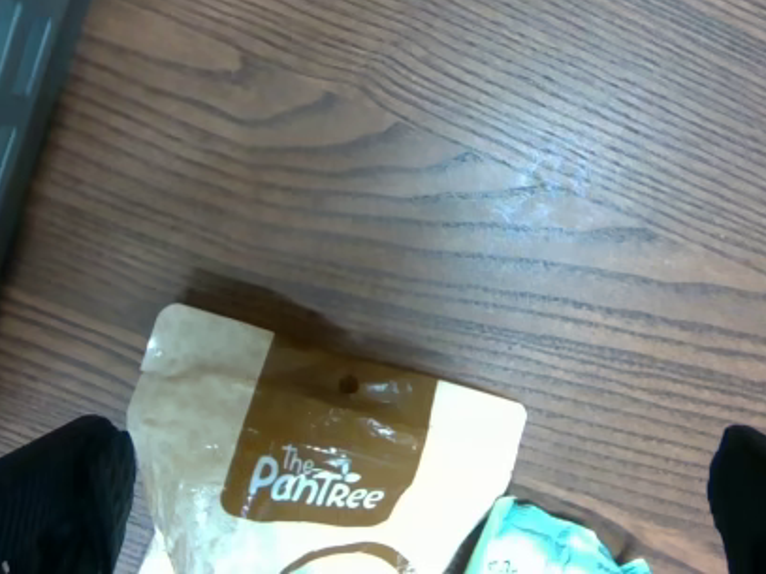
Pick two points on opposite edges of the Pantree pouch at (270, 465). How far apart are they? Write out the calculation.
True size ≈ 14.3 cm
Opposite edges: (128, 424), (475, 524)
Size in pixels = sqrt((475 - 128)^2 + (524 - 424)^2) = 361 px
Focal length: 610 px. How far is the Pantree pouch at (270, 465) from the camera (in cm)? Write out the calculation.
Distance = focal length * true size / size in pixels = 610 * 14.3 / 361 = 24.2 cm
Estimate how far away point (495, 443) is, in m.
0.255
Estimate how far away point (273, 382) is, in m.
0.230
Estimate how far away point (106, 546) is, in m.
0.093
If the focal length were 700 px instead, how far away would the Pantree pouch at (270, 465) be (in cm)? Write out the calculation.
Distance = focal length * true size / size in pixels = 700 * 14.3 / 361 = 27.7 cm
